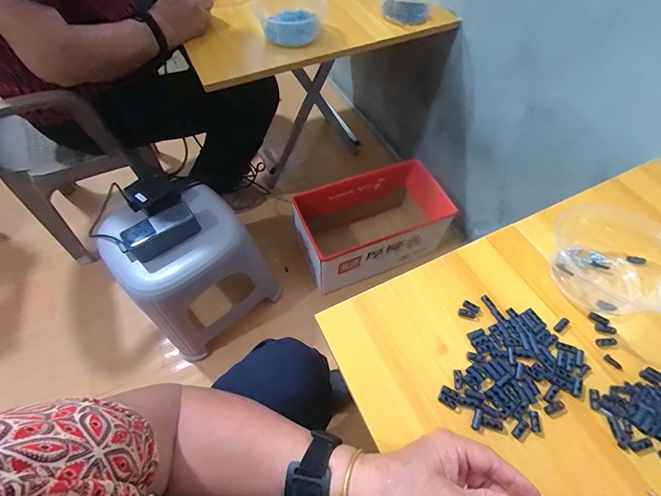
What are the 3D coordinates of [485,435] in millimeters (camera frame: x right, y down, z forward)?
(145, 175, 300)

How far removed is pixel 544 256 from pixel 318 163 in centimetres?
93.3

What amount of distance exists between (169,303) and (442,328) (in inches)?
19.33

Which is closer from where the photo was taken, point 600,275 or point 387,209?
point 600,275

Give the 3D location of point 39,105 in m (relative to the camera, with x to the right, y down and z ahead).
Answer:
(-0.493, -0.241, 0.543)

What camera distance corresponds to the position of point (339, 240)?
98.5 centimetres

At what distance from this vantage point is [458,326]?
0.352 metres

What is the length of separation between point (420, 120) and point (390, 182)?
36.3 centimetres

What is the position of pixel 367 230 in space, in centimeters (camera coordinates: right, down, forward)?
(11.1, -5.2, 97.4)

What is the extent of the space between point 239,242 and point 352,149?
73.1 centimetres

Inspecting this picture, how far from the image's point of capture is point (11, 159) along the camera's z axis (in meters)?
0.749

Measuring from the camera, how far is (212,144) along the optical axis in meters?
0.886

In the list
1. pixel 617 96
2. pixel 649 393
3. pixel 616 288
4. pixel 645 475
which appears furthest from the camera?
pixel 617 96

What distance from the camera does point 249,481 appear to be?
265 millimetres

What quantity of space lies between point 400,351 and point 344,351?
0.060 m

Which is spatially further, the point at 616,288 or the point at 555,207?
the point at 555,207

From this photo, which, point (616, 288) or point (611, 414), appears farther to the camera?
point (616, 288)

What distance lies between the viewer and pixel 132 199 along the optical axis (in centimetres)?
62.4

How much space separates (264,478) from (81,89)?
657 mm

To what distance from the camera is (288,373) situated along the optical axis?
41.6 centimetres

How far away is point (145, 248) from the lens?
0.583 meters

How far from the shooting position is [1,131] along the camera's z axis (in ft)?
2.106

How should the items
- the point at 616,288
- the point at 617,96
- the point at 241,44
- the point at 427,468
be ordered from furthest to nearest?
the point at 241,44
the point at 617,96
the point at 616,288
the point at 427,468
